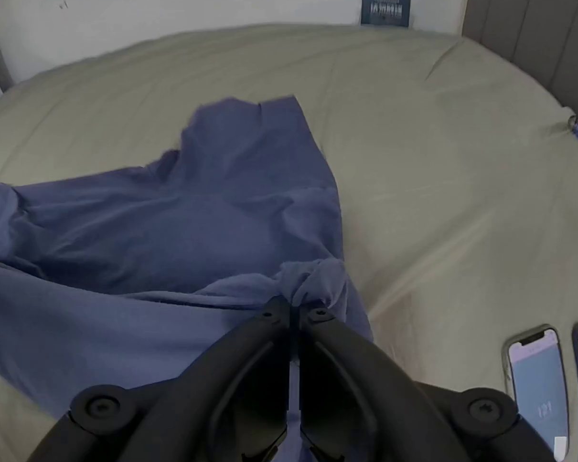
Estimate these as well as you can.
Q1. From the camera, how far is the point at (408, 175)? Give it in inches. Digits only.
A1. 10.9

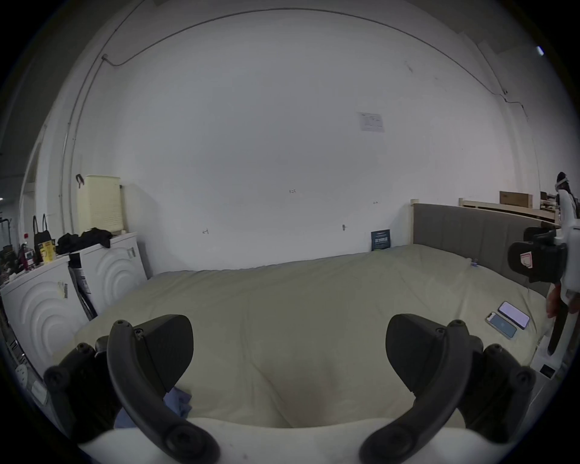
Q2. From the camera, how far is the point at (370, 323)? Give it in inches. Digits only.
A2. 18.3

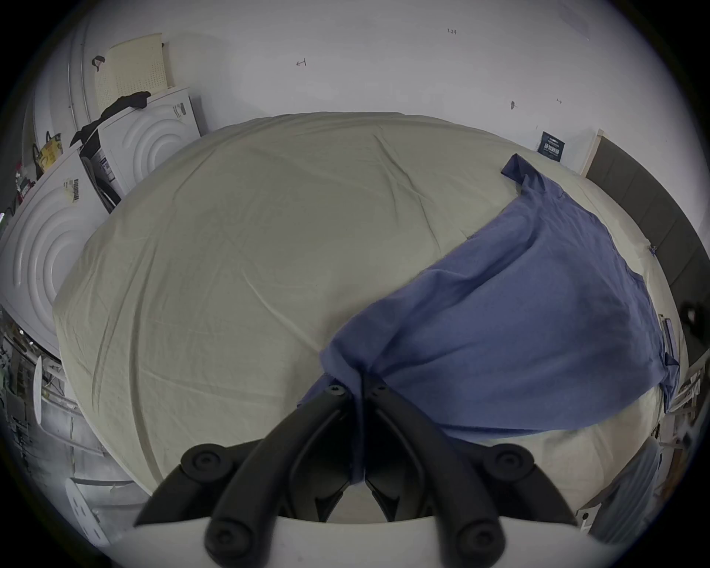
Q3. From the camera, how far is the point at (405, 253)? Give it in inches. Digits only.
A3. 7.4

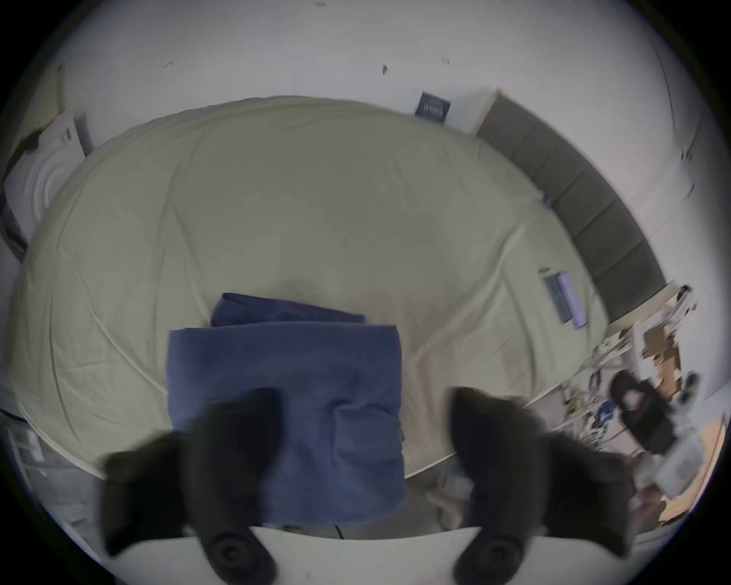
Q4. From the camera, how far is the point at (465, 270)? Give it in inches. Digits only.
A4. 14.6

